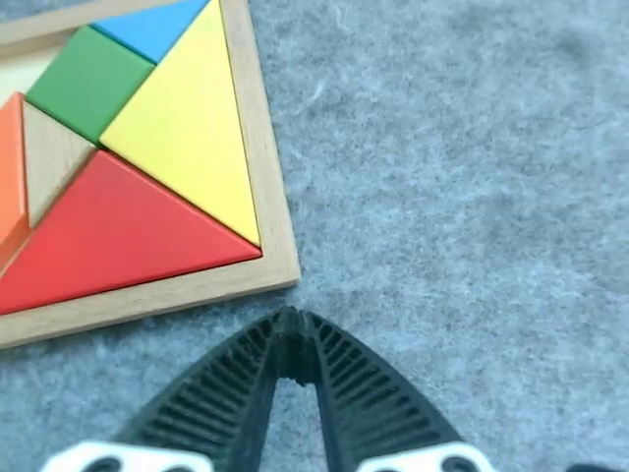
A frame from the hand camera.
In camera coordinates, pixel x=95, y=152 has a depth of 15 cm.
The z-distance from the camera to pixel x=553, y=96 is 15 cm.
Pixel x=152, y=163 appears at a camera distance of 15 cm.
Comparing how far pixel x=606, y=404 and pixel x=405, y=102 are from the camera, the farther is pixel x=405, y=102.
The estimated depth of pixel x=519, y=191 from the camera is 14 cm.
